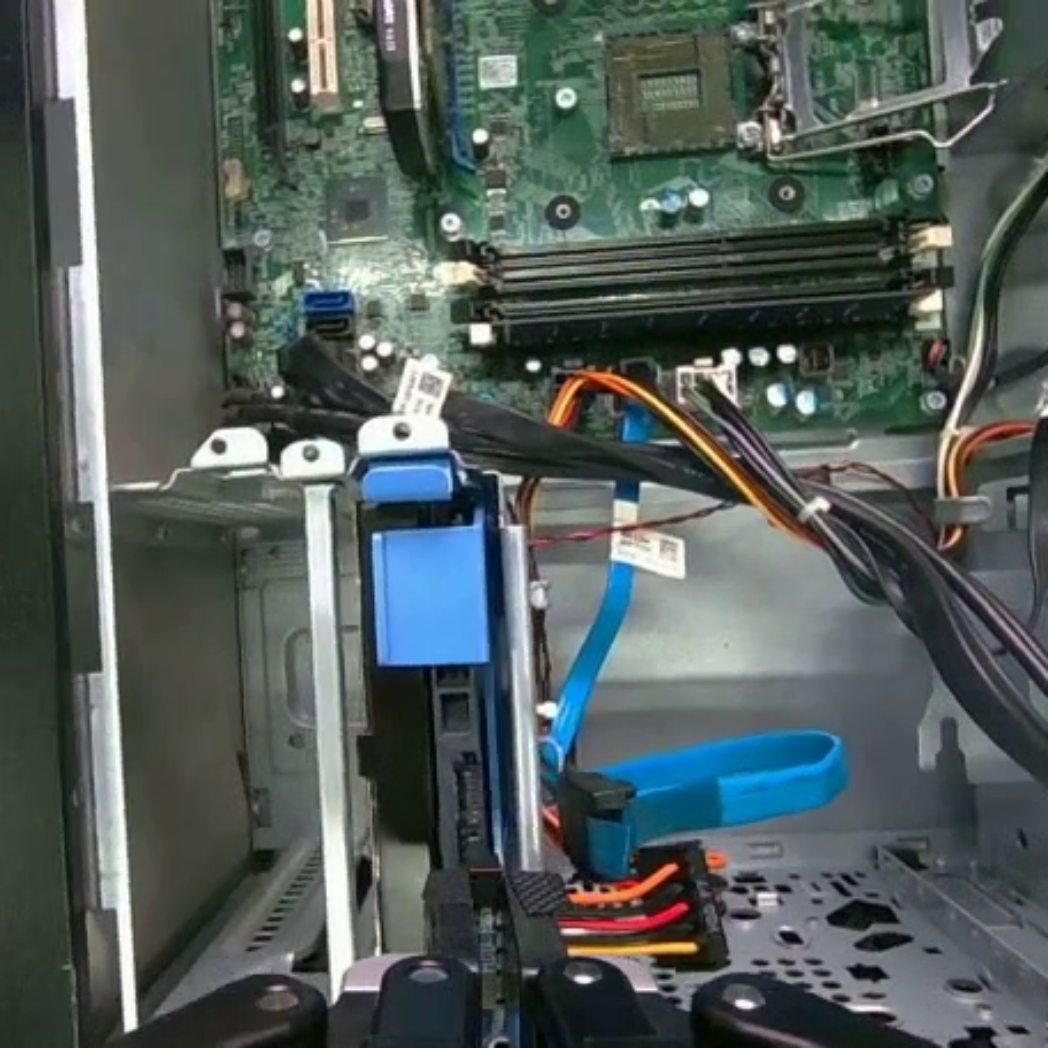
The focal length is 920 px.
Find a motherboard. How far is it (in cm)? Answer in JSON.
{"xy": [520, 194], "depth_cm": 31.5}
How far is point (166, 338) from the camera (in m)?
0.262
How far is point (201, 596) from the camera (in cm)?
29.3
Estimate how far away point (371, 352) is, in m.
0.313
